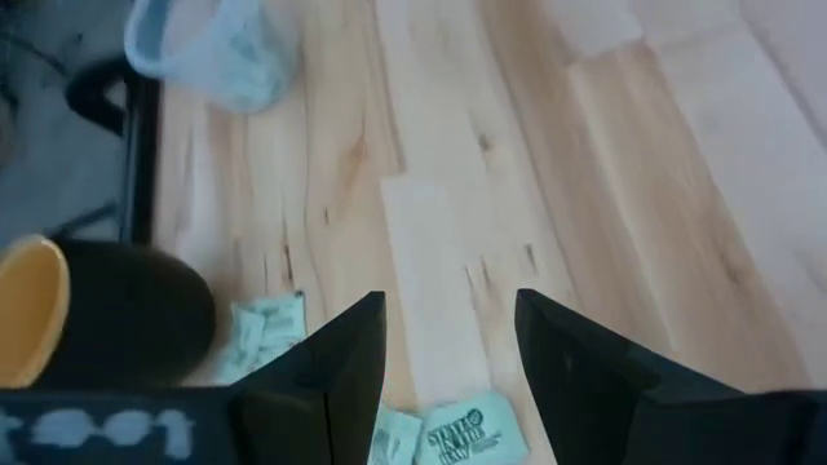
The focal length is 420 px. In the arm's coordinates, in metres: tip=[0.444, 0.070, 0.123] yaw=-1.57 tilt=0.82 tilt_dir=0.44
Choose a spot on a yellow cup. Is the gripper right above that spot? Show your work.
Yellow cup: at (32, 262)
Going straight down, the gripper lands at: (537, 354)
Gap right in the picture: about -0.253 m
Gap up in the picture: about 0.050 m
Picture right, in the arm's axes = (cos(yaw), sin(yaw)) = (cos(-1.57), sin(-1.57)) = (0.001, -1.000)
Picture up, in the arm's axes = (-sin(yaw), cos(yaw)) = (1.000, 0.001)
Move = gap right * picture right + gap up * picture up = -0.253 * (0.001, -1.000) + 0.050 * (1.000, 0.001) = (0.050, 0.253) m
Goal = tip + move = (0.444, 0.070) + (0.050, 0.253) = (0.494, 0.323) m
Distance to move = sqrt(0.050^2 + 0.253^2) = 0.258 m
Lined up (within 0.02 m)? 0.258 >= 0.02, so no
